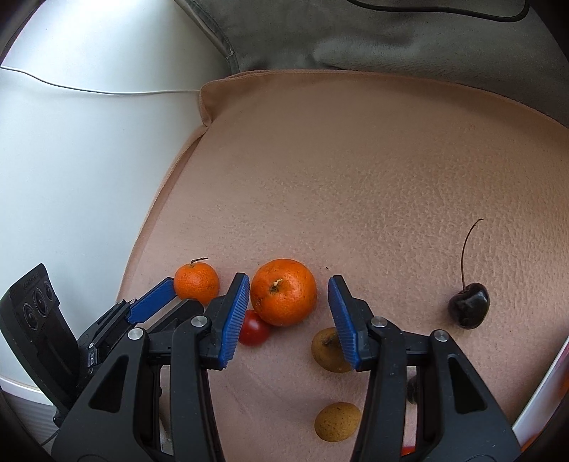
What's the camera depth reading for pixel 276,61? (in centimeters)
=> around 21.2 cm
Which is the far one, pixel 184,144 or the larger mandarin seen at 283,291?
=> pixel 184,144
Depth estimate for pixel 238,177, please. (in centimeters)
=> around 20.2 cm
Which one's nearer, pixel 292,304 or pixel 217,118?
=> pixel 292,304
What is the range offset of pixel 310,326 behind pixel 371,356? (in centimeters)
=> around 6.5 cm
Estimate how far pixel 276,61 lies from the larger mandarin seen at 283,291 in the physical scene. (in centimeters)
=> around 25.4 cm
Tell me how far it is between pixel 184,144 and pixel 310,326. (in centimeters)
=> around 26.5 cm
